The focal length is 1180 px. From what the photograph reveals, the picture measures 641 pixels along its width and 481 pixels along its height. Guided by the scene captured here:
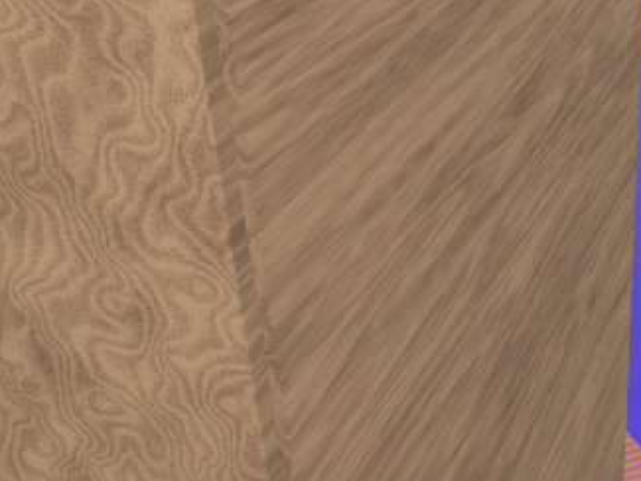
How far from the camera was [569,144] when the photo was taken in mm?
511

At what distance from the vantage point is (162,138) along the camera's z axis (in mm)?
254

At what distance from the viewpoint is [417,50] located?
336 mm

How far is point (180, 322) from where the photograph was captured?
0.28m
